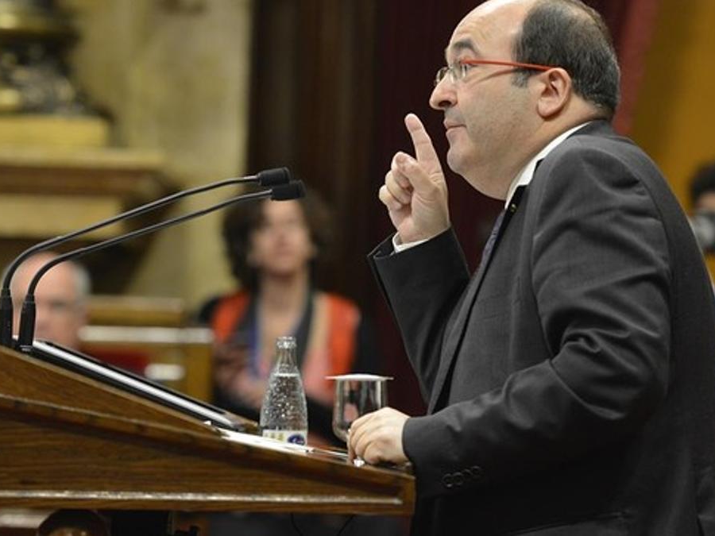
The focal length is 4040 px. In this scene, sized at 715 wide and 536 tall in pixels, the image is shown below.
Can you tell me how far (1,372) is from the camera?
5005mm

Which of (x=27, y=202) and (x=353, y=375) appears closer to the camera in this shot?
(x=353, y=375)

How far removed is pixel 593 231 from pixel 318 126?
8542 mm

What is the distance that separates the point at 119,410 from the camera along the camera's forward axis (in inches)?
198

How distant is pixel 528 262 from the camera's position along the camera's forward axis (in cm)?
524

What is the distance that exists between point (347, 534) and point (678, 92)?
25.3ft

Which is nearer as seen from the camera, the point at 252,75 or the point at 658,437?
the point at 658,437

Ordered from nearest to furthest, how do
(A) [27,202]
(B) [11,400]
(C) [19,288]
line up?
1. (B) [11,400]
2. (C) [19,288]
3. (A) [27,202]

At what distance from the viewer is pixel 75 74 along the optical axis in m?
14.4

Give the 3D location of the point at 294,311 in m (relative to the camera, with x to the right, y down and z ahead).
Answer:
(-0.18, 0.12, 11.39)

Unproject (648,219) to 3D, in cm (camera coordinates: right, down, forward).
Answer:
(37, -6, 508)

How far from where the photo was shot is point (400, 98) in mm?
13267

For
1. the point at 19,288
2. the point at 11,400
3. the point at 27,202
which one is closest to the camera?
the point at 11,400

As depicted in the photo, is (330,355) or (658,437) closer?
(658,437)

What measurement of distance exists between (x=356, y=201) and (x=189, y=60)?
1316mm

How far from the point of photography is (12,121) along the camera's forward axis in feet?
44.7

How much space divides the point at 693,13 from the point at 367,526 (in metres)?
6.00

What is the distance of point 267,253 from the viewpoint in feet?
37.7

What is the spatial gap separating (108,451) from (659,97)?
10.7 m

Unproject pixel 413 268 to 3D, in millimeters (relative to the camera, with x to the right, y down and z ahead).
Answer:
(82, 1, 5938)

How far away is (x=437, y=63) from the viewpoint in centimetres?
1288

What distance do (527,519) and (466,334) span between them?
1.23ft

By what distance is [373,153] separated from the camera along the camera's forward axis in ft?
44.2
